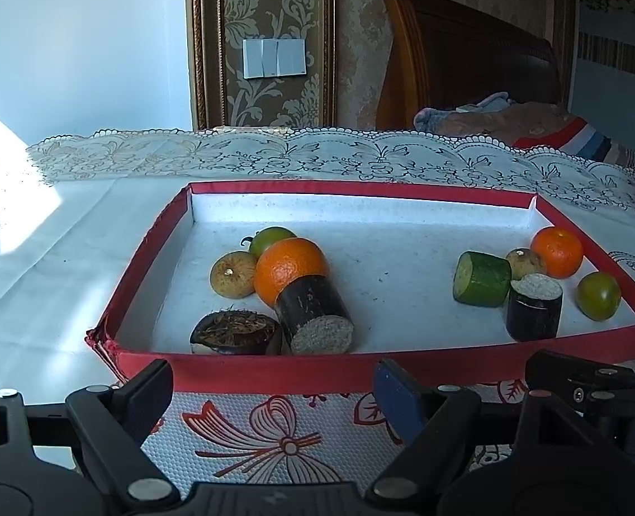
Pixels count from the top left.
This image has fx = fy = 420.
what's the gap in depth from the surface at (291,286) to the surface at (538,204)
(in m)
0.135
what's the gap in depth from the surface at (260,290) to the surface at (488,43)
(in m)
1.218
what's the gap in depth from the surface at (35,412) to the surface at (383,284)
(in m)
0.194
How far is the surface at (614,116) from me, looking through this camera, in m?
2.719
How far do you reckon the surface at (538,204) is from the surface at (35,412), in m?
0.389
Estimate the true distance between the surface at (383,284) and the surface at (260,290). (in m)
0.087
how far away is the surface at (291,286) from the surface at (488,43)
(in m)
1.677
